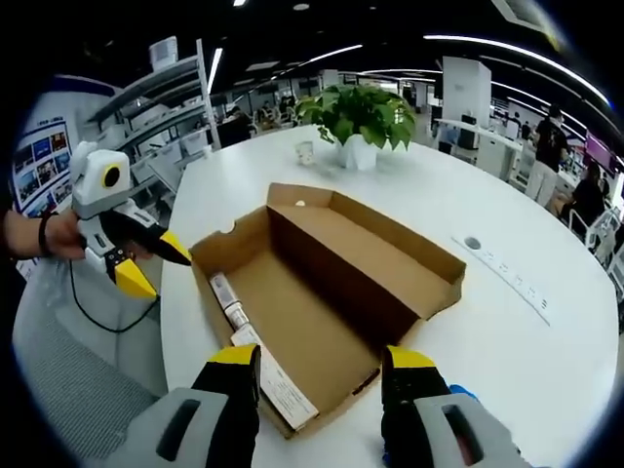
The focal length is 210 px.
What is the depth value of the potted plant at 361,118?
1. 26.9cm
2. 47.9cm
2
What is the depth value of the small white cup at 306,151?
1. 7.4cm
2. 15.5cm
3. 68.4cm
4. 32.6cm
3
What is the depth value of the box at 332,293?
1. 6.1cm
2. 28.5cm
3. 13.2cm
2
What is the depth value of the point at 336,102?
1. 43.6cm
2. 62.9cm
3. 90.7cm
1
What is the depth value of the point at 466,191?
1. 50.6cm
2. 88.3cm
1
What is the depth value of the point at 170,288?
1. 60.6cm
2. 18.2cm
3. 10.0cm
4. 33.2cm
4
